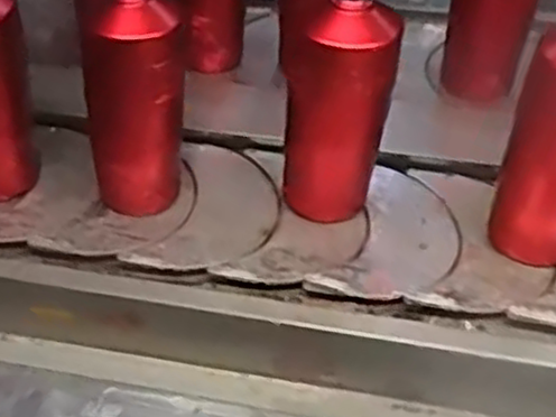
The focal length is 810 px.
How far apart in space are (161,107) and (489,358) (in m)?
0.32

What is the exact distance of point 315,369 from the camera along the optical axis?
63.6cm

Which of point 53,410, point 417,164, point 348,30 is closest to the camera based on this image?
point 53,410

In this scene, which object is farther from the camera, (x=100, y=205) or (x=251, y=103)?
(x=251, y=103)

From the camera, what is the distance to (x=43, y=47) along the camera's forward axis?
3.573ft

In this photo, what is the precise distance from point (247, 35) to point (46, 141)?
286 mm

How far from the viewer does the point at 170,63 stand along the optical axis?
640 millimetres

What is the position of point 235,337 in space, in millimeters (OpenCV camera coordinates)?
(-33, 102, 638)

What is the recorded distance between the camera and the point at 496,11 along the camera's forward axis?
0.85 meters

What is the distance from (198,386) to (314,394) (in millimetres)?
94

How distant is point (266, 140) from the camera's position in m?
0.83

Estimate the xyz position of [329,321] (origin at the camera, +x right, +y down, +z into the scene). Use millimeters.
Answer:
(38, 86, 626)

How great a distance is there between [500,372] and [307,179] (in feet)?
0.71

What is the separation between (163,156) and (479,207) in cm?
28.9

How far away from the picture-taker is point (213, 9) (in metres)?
0.88

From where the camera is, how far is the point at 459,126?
35.13 inches

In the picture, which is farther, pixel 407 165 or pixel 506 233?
pixel 407 165

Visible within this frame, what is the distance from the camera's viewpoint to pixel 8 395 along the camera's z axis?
592 mm

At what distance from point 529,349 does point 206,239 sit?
0.28 metres

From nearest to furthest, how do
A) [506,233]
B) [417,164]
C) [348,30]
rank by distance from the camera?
[348,30], [506,233], [417,164]

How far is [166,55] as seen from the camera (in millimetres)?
631

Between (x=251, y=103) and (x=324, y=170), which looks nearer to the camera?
(x=324, y=170)

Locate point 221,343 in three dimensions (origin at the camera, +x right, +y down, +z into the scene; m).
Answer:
(-0.045, 0.108, 0.643)
